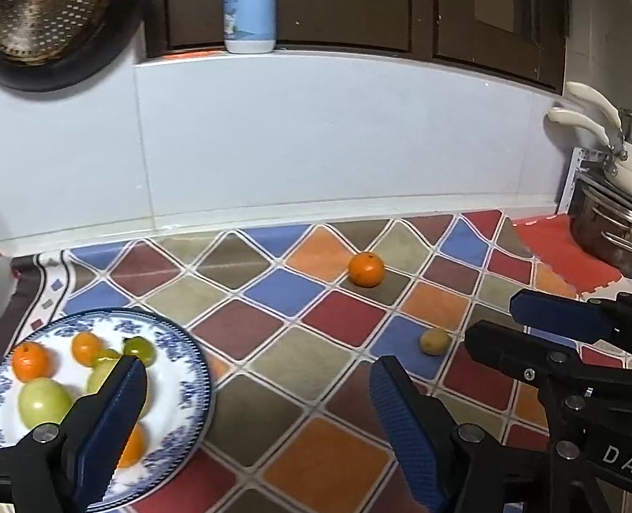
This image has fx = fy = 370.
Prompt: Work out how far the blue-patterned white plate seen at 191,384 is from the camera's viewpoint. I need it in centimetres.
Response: Approximately 26.7 centimeters.

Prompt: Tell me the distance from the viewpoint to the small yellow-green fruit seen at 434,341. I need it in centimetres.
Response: That's 31.9 centimeters.

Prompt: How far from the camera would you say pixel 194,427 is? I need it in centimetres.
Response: Pixel 194,427 sits about 23.1 centimeters away.

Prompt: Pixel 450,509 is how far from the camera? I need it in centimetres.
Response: I'd say 6.0 centimeters.

